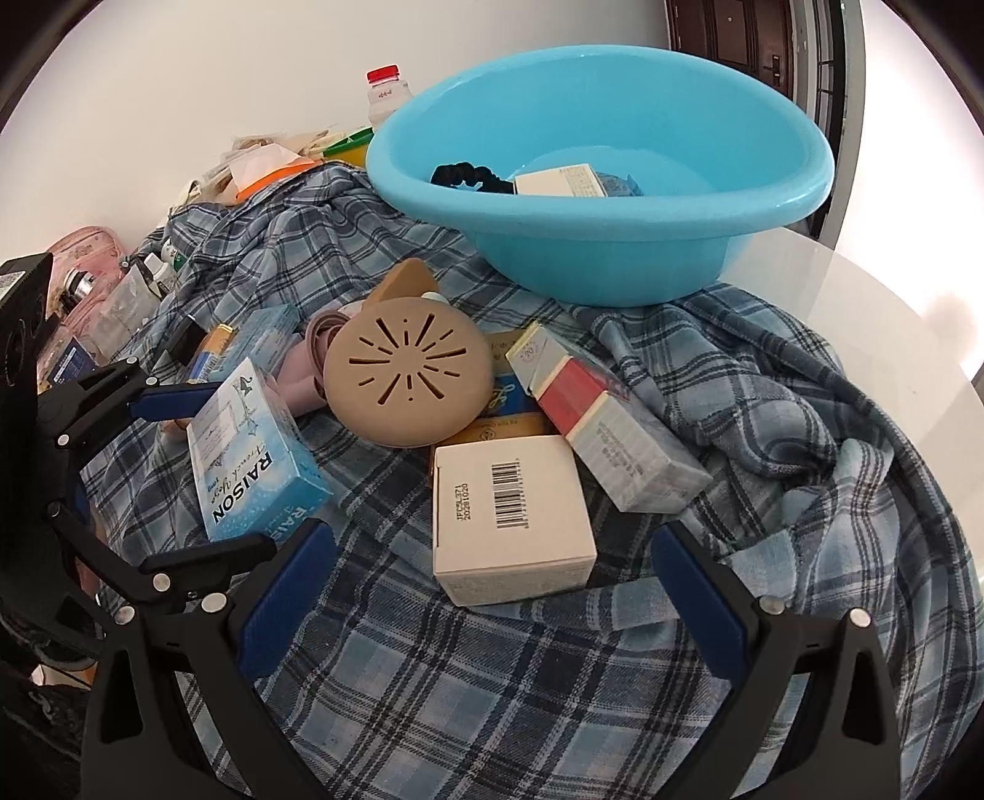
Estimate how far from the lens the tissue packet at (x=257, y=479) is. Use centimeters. Looks like 12.2 cm.
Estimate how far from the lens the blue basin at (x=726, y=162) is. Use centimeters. Looks like 20.8 cm.
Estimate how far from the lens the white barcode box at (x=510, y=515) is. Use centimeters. Looks like 11.8 cm.
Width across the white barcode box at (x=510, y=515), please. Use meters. About 0.050 m.
